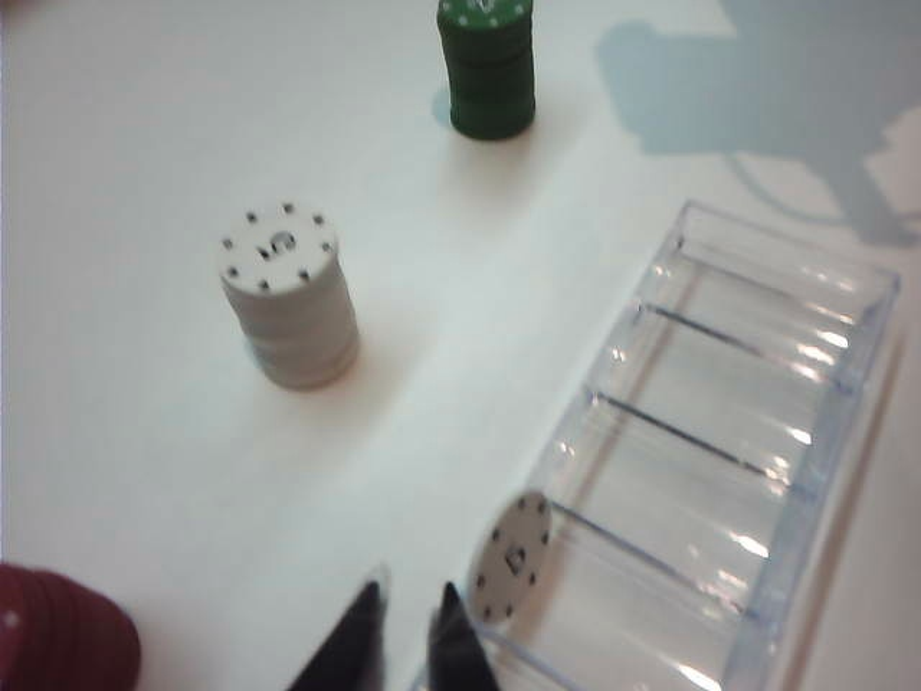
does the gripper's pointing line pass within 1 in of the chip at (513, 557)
No.

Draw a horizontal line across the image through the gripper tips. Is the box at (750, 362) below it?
No.

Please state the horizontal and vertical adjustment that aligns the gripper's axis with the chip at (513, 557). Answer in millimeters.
right by 20 / down by 60

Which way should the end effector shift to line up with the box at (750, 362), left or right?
right

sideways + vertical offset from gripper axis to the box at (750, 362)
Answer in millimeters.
right by 106 / down by 37

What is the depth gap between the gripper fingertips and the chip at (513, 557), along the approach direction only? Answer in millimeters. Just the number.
66

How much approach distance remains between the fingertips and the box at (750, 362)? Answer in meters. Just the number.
0.136

